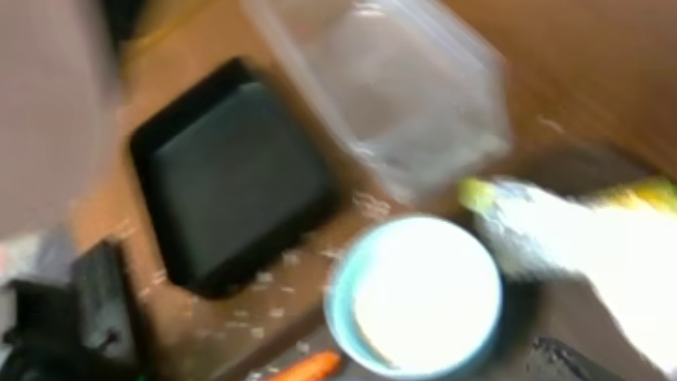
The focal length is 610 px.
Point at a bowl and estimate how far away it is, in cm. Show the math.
Location: (413, 297)
Opposite edges: (333, 276), (498, 321)
Size in the image = sqrt((498 - 333)^2 + (321 - 276)^2) = 171 px
Physical size: about 12.5 cm
Depth = focal length * physical size / size in the image = 610 * 12.5 / 171 = 44.6 cm
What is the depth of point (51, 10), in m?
0.122
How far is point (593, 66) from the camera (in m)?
0.526
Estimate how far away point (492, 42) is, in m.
0.602
